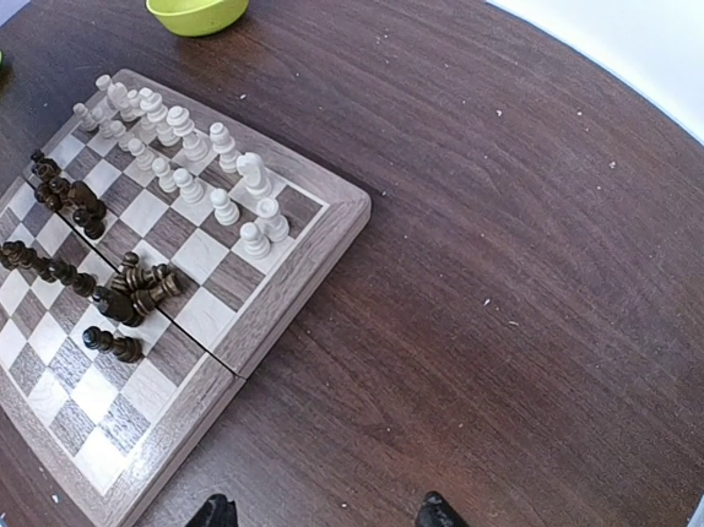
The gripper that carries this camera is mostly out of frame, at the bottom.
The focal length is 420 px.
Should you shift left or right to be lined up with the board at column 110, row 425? Left
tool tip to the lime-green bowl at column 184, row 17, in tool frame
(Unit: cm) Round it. 13 cm to the left, then 20 cm up, then 34 cm forward
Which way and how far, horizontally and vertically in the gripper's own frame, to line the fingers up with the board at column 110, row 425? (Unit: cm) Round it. 13 cm to the left, then 9 cm down
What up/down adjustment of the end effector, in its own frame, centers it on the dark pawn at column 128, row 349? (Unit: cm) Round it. 4 cm down
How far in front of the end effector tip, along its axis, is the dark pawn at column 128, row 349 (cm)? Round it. 14 cm
